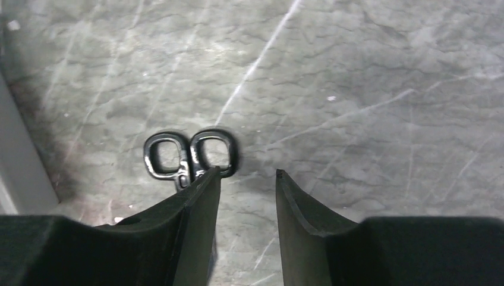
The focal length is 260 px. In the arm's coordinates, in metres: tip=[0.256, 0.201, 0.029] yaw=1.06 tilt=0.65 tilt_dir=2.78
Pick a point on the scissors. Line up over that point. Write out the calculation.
Scissors: at (187, 155)
Spot straight below the gripper: (251, 163)
Gap right in the image ≈ -0.043 m
Gap up in the image ≈ 0.005 m
Image right, in the arm's axes = (cos(yaw), sin(yaw)) = (cos(1.06), sin(1.06)) = (0.489, 0.872)
Image up, in the arm's axes = (-sin(yaw), cos(yaw)) = (-0.872, 0.489)
Move = gap right * image right + gap up * image up = -0.043 * (0.489, 0.872) + 0.005 * (-0.872, 0.489) = (-0.025, -0.035) m
New position = tip + move = (0.256, 0.201) + (-0.025, -0.035) = (0.231, 0.166) m
Distance to move = sqrt((-0.025)^2 + (-0.035)^2) = 0.043 m
Lined up before the move (within 0.02 m)? 0.043 >= 0.02, so no
